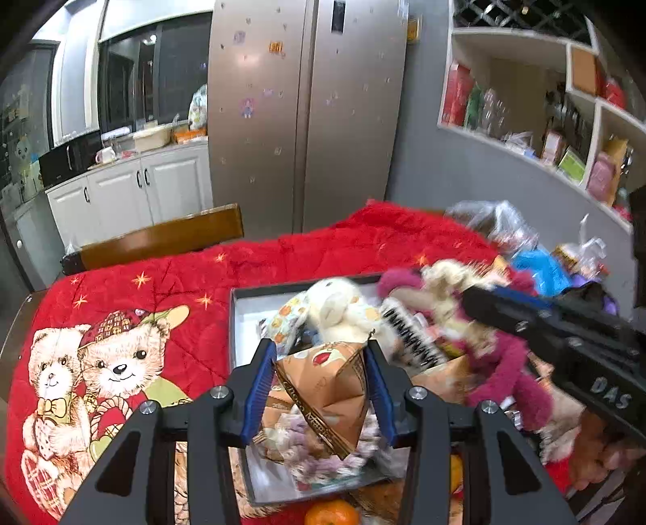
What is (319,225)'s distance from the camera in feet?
4.27

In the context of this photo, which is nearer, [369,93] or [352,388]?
[352,388]

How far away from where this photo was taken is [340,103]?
2.973 ft

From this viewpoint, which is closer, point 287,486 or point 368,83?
point 287,486

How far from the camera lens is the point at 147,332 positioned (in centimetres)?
24.2

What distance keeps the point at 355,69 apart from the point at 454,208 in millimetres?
784

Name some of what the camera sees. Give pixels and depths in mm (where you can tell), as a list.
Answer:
- fridge [303,113]: 907 mm
- brown pyramid-shaped snack packet [327,388]: 88 mm
- cream plush toy [339,307]: 182 mm
- red blanket [162,291]: 297 mm
- dark tray [238,319]
- orange [331,515]

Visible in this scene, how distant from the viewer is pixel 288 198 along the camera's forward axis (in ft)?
3.81

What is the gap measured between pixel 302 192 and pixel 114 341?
1084mm

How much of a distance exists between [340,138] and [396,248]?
85.4cm

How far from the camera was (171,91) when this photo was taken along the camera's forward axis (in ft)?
3.84

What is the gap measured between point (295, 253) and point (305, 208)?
886 millimetres

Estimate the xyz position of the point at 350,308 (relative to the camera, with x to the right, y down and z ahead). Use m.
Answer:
(0.024, 0.022, 0.180)

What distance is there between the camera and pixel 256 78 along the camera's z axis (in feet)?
2.44

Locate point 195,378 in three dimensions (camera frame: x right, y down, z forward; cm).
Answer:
(-12.2, 10.0, 21.2)

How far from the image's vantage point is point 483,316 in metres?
0.11

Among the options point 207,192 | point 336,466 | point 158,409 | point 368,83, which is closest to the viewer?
point 158,409

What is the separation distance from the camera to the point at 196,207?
4.670 feet
